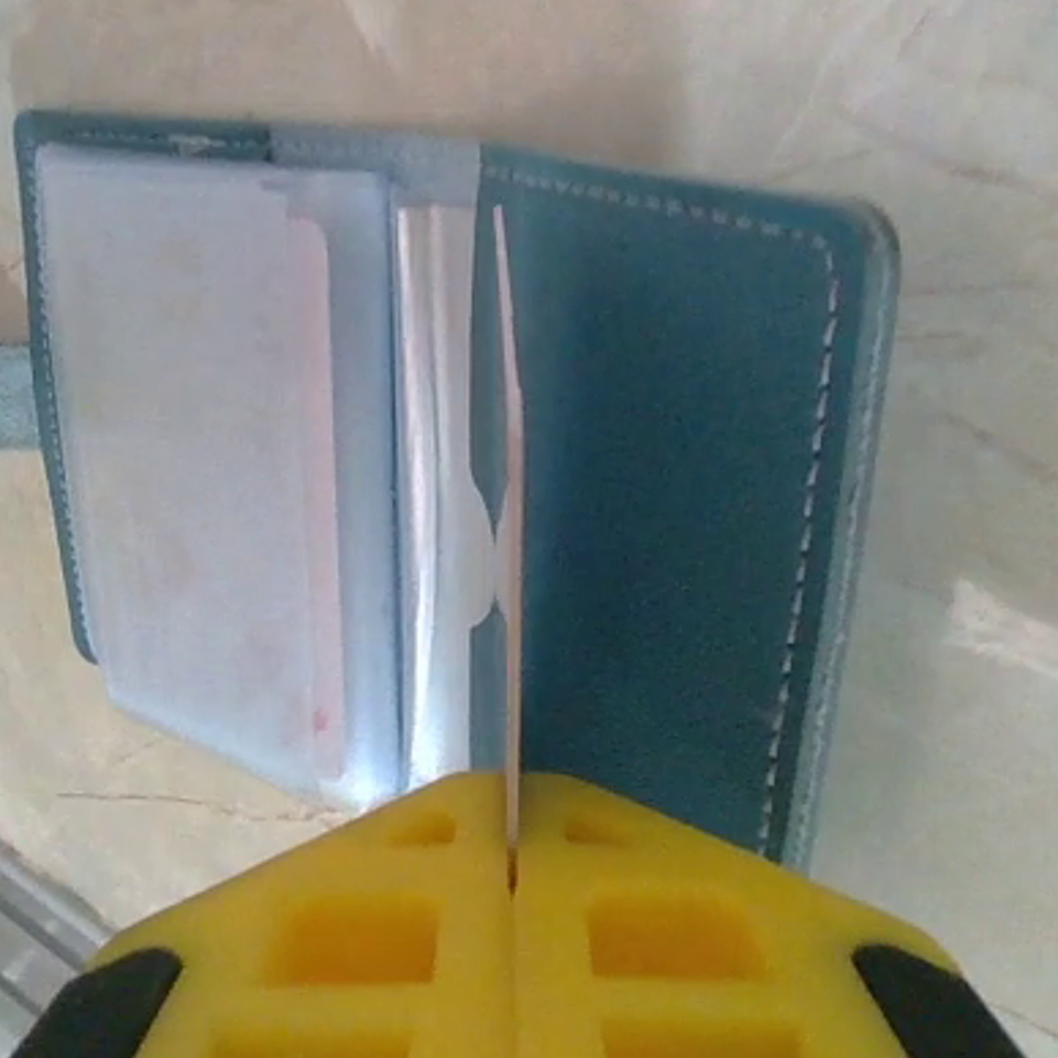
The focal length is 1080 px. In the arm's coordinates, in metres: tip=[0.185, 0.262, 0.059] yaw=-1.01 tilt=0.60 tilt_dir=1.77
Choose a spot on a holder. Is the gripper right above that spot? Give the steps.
Holder: pixel (661, 481)
Spot straight below the gripper: (672, 675)
Error right in the picture ~ -0.002 m
Error up in the picture ~ 0.023 m
Picture right, in the arm's axes = (cos(yaw), sin(yaw)) = (cos(-1.01), sin(-1.01)) = (0.532, -0.847)
Picture up, in the arm's axes = (-sin(yaw), cos(yaw)) = (0.847, 0.532)
Move = error right * picture right + error up * picture up = -0.002 * (0.532, -0.847) + 0.023 * (0.847, 0.532) = (0.018, 0.014) m
Target = tip + move = (0.185, 0.262) + (0.018, 0.014) = (0.203, 0.276) m
Length of the move = sqrt(0.018**2 + 0.014**2) = 0.023 m
Lined up (within 0.02 m)? 0.023 >= 0.02, so no
